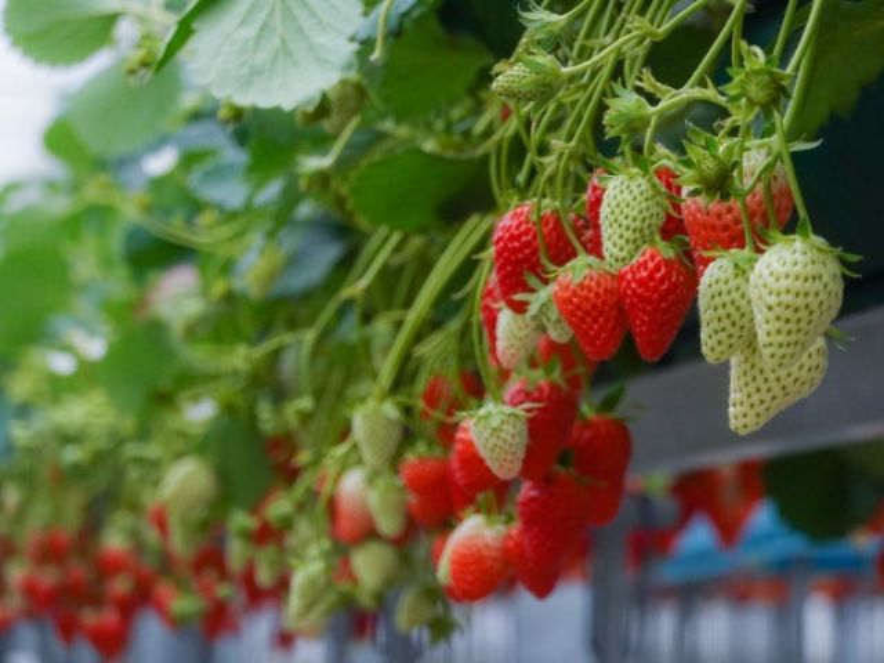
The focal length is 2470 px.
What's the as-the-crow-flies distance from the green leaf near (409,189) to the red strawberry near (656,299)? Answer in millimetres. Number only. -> 299
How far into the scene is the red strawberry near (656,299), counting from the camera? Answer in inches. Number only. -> 31.6
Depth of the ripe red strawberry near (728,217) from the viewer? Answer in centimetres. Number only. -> 75.5
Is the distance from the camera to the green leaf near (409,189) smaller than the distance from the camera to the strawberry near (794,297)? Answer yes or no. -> No
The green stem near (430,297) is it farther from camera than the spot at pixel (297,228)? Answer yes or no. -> No
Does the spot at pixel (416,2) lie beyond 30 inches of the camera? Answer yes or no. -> Yes
